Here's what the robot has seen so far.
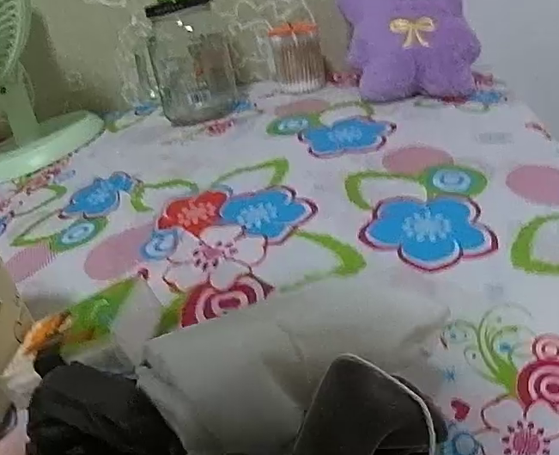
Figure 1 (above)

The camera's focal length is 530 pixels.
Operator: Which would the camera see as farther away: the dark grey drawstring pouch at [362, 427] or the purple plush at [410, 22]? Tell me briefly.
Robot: The purple plush, I'd say.
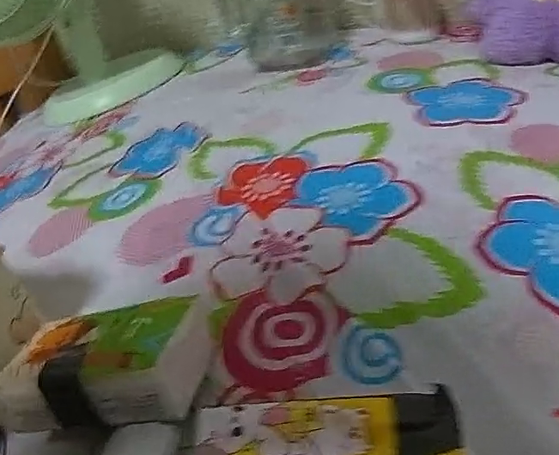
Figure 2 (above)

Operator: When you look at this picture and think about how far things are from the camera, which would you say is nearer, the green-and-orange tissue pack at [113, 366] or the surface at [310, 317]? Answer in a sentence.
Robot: The green-and-orange tissue pack at [113, 366] is nearer the lens.
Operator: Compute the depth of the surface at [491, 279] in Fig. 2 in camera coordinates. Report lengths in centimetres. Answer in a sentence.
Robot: The depth is 20.0 centimetres.
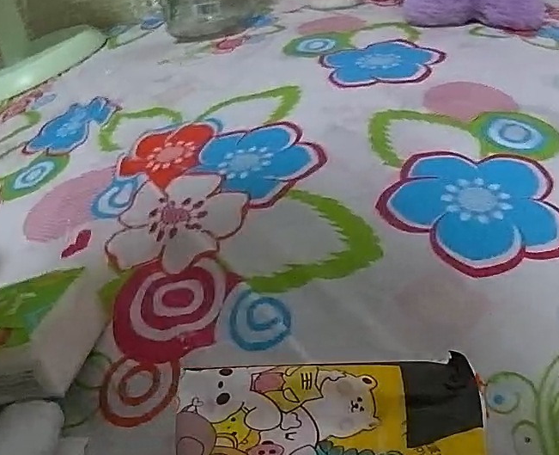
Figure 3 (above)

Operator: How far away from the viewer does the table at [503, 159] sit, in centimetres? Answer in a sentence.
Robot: I'd estimate 23.3 centimetres.
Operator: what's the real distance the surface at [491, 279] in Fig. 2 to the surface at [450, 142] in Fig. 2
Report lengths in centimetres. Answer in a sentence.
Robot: It comes to 12.6 centimetres.
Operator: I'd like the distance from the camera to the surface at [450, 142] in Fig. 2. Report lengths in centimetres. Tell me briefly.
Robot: 30.2 centimetres, roughly.
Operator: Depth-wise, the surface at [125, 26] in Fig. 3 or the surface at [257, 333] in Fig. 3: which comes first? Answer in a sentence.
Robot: The surface at [257, 333] in Fig. 3 is closest.
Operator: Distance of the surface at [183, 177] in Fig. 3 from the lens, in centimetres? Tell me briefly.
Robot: Maybe 26.6 centimetres.
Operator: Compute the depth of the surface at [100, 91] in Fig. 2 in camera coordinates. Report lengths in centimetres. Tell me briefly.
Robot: Roughly 53.8 centimetres.
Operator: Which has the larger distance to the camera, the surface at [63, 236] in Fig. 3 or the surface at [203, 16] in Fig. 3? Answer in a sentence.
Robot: The farther one is the surface at [203, 16] in Fig. 3.
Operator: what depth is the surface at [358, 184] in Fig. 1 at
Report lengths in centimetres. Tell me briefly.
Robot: About 37.4 centimetres from the camera.
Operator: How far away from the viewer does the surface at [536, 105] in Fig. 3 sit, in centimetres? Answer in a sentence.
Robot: The camera is 27.5 centimetres from the surface at [536, 105] in Fig. 3.
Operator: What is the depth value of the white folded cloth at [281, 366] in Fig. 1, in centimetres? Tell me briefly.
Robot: Roughly 13.0 centimetres from the viewpoint.
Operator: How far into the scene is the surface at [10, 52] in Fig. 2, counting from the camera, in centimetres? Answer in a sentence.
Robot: That's 68.6 centimetres.
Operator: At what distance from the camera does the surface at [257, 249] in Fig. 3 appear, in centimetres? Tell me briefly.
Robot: About 20.9 centimetres.
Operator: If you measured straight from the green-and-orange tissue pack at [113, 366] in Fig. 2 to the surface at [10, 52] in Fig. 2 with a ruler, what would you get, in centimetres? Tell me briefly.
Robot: Around 70.6 centimetres, point to point.
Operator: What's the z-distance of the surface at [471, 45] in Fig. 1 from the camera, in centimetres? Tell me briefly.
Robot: 51.6 centimetres.
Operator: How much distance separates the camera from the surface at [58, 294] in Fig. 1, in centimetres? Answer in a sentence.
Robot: That's 32.9 centimetres.
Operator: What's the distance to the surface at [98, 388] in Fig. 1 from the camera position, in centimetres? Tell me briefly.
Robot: Estimated at 14.9 centimetres.
